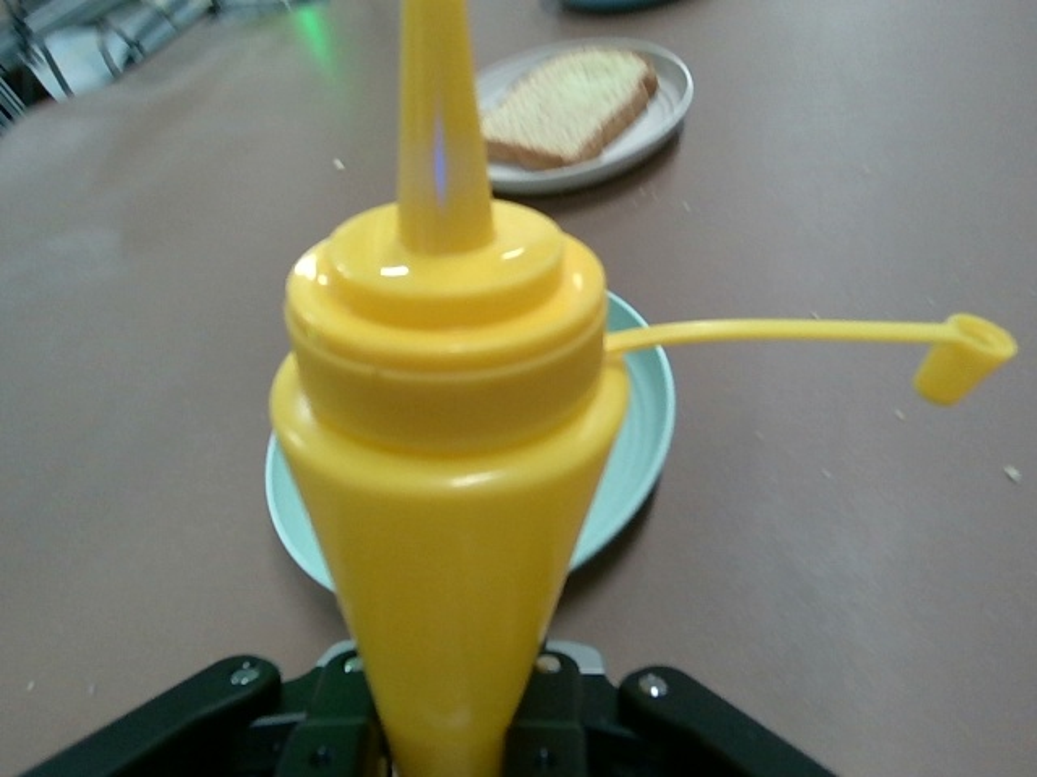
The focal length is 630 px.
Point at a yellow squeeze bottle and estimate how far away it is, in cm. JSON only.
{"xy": [448, 397], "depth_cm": 6.1}
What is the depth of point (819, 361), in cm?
30.4
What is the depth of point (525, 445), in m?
0.067
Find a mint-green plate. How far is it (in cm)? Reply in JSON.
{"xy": [642, 444], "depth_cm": 27.9}
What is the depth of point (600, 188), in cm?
43.3
